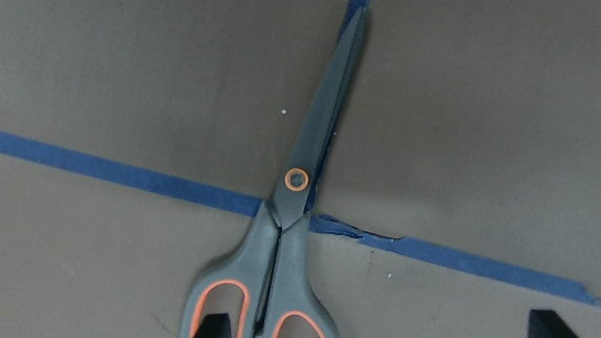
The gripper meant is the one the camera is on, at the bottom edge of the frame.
How far should I advance the hand so its fingertips are level with the scissors located at (266, 267)?
0.075 m.

Estimate how far the scissors located at (266, 267) sits to the left or right of the gripper tips.
Left 0.047 m.

